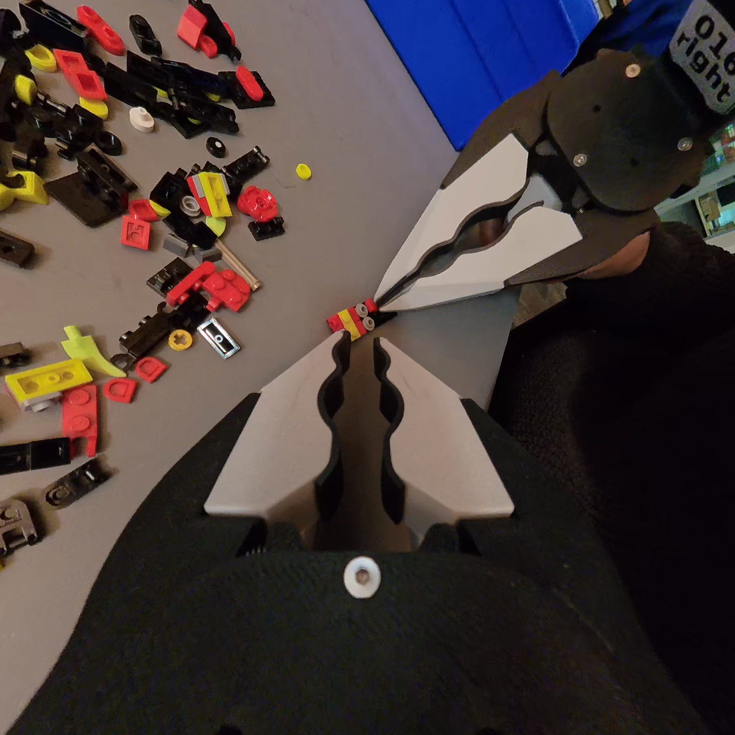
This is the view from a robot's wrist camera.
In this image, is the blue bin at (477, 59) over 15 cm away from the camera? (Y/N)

Y

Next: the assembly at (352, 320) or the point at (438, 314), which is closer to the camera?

assembly at (352, 320)

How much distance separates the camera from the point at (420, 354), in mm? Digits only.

202

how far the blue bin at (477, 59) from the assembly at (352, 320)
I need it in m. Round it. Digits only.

0.24

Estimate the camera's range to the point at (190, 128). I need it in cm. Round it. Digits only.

14

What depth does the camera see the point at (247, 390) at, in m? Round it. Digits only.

0.13

